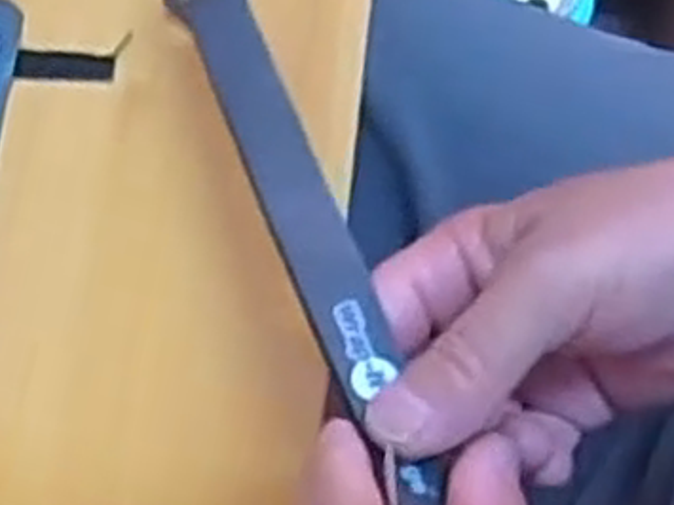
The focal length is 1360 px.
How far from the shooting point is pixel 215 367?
1.476 feet

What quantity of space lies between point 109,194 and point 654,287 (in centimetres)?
19.8

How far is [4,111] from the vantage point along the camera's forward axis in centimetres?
45.6

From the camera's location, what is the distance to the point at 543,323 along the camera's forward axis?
335 mm

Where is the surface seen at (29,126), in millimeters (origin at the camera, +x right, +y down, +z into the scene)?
(-103, -42, 458)

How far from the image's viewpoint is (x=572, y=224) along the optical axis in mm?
344

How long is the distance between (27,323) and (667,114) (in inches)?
10.52

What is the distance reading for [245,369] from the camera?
0.450m

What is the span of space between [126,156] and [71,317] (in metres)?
0.057

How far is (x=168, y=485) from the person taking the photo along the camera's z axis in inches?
17.18

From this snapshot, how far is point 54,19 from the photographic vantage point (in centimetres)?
46.4

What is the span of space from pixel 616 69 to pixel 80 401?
259mm

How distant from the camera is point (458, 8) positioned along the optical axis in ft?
1.801

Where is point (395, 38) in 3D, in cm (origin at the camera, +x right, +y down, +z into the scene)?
(2.3, -8.3, 53.1)

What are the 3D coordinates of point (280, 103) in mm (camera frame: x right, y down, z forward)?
(-17, -44, 402)

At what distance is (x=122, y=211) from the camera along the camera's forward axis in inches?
18.00

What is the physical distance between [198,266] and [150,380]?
0.136 ft
